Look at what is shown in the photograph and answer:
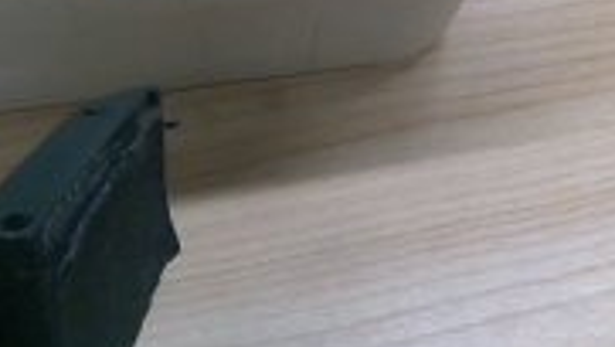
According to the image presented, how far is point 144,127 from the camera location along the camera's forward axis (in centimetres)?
9.2

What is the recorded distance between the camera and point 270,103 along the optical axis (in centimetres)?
17.7

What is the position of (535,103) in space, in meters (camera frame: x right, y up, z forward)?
(0.058, 0.018, 0.184)

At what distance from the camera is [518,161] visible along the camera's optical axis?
0.175 meters

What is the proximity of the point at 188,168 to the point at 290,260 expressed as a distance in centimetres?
3.1

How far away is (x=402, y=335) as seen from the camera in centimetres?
15.1

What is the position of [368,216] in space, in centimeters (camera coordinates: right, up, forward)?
(1.4, -0.9, 16.4)

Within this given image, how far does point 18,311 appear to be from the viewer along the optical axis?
0.070m

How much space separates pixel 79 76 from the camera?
16.0cm

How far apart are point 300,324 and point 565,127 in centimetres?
8.3

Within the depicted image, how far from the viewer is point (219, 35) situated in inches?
6.18

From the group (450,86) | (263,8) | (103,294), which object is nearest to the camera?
(103,294)

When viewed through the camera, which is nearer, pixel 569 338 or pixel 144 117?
pixel 144 117

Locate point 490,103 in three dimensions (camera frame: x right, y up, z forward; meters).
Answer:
(0.046, 0.018, 0.182)

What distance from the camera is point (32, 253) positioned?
6.7 centimetres

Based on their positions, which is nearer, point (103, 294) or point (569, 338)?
point (103, 294)

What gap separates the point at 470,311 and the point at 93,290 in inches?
3.79

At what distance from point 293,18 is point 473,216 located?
59 millimetres

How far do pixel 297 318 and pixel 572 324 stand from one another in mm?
57

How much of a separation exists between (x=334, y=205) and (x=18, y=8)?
2.99 inches

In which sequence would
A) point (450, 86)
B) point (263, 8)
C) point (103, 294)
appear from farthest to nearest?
1. point (450, 86)
2. point (263, 8)
3. point (103, 294)

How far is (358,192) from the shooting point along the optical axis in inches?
6.56

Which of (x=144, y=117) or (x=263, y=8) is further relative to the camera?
(x=263, y=8)
